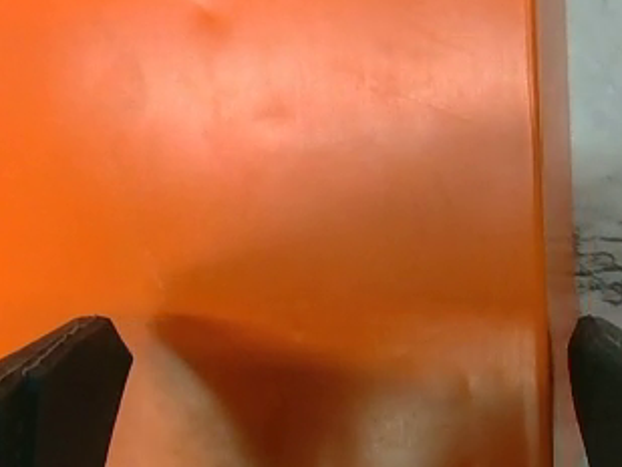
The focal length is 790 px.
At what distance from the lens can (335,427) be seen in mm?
141

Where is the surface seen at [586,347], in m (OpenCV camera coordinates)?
(0.048, 0.020, 0.134)

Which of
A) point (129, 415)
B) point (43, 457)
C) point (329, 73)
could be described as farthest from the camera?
point (129, 415)

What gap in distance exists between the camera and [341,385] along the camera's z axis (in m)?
0.140

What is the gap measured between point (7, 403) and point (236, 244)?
0.051m

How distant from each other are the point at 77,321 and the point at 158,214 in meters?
0.024

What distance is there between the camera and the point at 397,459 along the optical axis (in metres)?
0.137

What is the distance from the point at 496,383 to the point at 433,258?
0.076 ft

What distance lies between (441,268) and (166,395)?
60 millimetres

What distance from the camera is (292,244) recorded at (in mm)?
142

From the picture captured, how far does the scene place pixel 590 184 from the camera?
7.37 inches

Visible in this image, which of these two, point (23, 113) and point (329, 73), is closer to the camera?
point (329, 73)

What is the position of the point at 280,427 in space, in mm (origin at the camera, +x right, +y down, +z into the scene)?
(-5, 35, 145)

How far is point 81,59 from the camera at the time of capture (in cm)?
15.7

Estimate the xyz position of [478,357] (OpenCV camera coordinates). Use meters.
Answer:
(0.028, 0.021, 0.131)

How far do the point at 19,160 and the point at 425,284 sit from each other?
0.288ft

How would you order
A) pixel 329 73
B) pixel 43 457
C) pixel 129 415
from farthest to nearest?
pixel 129 415
pixel 329 73
pixel 43 457

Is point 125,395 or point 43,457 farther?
point 125,395

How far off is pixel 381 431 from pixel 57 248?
0.075 meters

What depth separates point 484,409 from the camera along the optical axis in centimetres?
13.1

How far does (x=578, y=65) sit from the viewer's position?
186 millimetres

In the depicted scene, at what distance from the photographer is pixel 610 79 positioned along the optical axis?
0.601 feet

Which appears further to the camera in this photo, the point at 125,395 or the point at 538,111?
the point at 125,395
